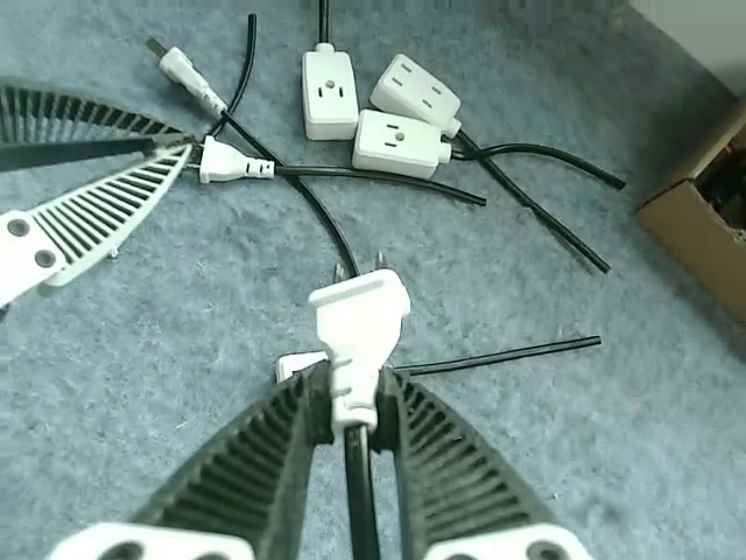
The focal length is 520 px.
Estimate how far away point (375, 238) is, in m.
0.301
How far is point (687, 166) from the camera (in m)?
0.329
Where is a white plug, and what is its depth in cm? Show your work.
Position in the image: (394, 145)
Opposite edges: (355, 137), (450, 156)
Span in the image = √((450 - 355)² + (156 - 137)²) = 97 px
Actual span ≈ 5.7 cm
Depth = focal length · actual span / span in the image = 520 · 5.7 / 97 = 30.6 cm
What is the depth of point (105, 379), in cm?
25.1
